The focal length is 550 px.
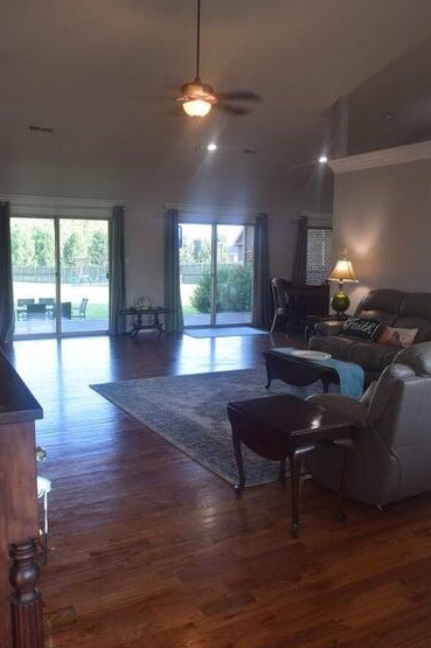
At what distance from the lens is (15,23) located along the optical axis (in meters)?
5.11

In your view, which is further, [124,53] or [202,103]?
[124,53]

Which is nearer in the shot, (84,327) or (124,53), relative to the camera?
(124,53)

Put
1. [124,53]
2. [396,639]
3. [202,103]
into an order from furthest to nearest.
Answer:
[124,53]
[202,103]
[396,639]

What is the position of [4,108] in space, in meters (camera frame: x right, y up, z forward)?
(-2.46, 2.52, 6.43)

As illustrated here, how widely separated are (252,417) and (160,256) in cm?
695

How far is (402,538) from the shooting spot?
2774 millimetres

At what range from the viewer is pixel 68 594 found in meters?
2.34

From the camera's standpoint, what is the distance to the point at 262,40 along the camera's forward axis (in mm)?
5791

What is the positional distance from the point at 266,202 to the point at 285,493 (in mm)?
7766

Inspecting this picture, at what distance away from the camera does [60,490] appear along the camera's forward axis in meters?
3.32

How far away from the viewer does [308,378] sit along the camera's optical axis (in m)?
5.00

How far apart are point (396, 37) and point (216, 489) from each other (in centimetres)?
531

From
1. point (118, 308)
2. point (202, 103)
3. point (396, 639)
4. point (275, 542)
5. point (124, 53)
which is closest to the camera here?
point (396, 639)

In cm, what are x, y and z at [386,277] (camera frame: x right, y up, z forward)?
(223, 61, 714)

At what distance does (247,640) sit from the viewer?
81.1 inches

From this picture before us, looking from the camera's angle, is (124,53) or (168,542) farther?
(124,53)

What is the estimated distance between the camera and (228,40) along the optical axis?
18.7 ft

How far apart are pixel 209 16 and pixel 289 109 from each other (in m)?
2.27

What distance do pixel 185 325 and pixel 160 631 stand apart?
26.5 feet

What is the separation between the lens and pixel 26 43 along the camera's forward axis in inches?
211

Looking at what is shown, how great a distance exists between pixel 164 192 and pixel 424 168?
4.46 meters

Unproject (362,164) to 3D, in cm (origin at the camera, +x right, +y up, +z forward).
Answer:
(198, 216, 735)
